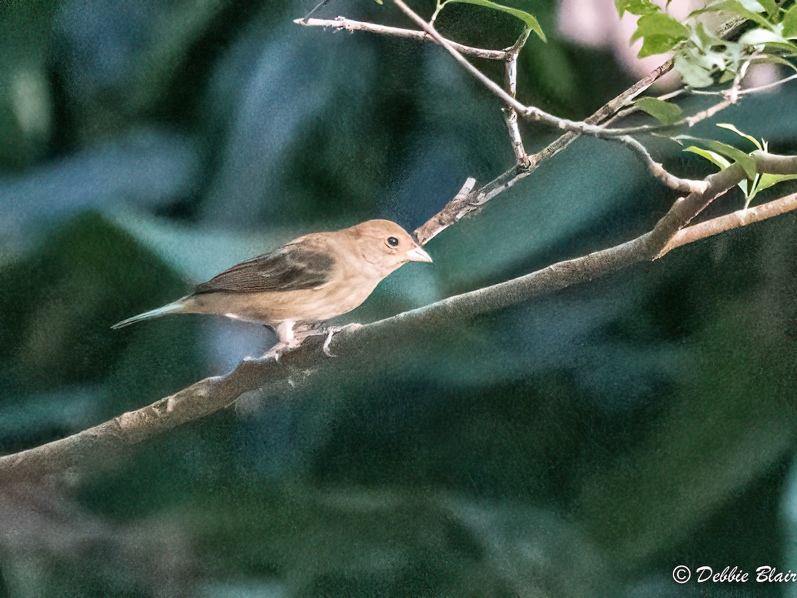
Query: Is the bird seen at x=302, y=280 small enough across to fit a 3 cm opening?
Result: no
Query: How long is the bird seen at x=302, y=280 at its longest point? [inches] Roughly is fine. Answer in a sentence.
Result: The maximum extent of the bird seen at x=302, y=280 is roughly 5 in.
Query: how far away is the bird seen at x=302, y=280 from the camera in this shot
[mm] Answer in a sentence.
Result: The camera sees the bird seen at x=302, y=280 at a depth of 436 mm.
